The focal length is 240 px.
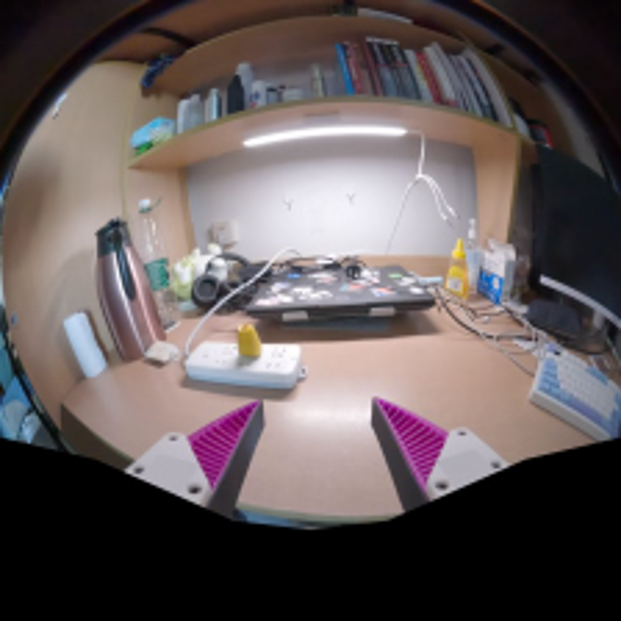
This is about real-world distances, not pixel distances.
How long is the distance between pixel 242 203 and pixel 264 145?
236 mm

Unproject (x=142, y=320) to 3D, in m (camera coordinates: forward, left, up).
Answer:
(0.398, 0.335, -0.021)

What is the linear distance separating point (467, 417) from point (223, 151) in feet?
2.763

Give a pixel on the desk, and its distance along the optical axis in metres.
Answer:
(320, 417), 0.269 metres

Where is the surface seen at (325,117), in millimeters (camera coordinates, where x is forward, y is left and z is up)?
(400, -32, 416)

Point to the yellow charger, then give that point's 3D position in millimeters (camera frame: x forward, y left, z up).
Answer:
(248, 339), at (327, 87, -41)

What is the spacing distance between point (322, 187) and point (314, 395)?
2.300 feet

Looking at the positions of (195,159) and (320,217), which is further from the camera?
(320,217)

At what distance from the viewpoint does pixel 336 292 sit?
467 millimetres

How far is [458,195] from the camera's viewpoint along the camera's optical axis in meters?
0.696

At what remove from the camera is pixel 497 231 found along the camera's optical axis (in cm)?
49.7

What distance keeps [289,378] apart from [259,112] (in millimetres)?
493

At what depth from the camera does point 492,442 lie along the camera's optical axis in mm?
181

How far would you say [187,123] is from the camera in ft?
1.258

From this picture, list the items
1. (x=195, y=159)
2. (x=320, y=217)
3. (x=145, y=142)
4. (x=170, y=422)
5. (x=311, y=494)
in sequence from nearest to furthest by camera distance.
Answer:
1. (x=311, y=494)
2. (x=170, y=422)
3. (x=145, y=142)
4. (x=195, y=159)
5. (x=320, y=217)

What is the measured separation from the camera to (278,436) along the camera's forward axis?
9.66 inches

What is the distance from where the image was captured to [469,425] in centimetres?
21.5

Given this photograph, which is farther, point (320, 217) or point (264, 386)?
point (320, 217)

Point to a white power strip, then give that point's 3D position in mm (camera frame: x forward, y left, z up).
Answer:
(239, 361), at (334, 102, -75)

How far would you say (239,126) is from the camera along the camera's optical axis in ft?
1.336
